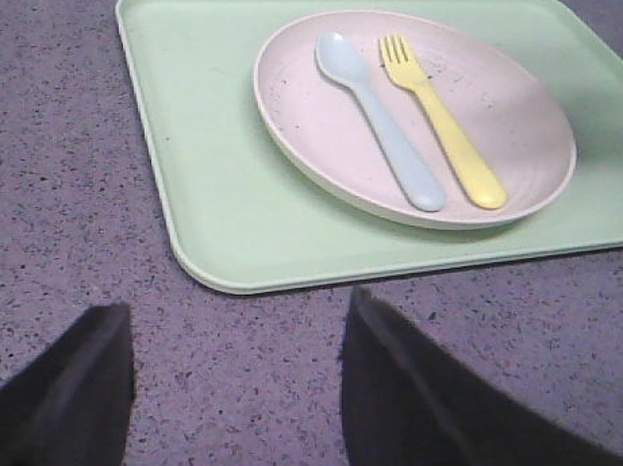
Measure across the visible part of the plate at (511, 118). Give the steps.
Physical size: about 19.4 cm
Edge pixels: (254, 68), (571, 173)
Apparent size = sqrt((571 - 254)^2 + (173 - 68)^2) = 334 px
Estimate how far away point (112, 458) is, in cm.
10.4
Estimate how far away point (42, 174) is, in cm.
35.9
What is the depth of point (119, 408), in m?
0.11
